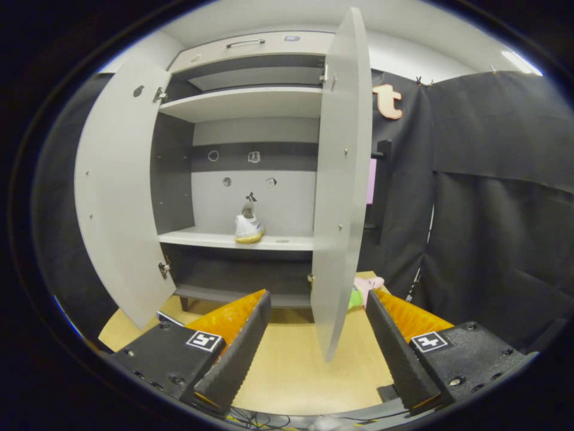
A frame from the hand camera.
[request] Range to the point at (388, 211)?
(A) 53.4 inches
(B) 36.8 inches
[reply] B
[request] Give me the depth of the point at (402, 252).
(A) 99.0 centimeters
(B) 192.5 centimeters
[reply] A
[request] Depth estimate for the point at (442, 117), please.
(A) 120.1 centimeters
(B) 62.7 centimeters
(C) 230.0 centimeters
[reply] B
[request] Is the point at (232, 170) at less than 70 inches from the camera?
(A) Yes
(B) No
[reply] A
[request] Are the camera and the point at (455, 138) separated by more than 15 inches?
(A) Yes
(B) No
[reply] A
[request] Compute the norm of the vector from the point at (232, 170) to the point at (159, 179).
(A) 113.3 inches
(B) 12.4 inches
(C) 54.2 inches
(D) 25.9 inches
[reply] B
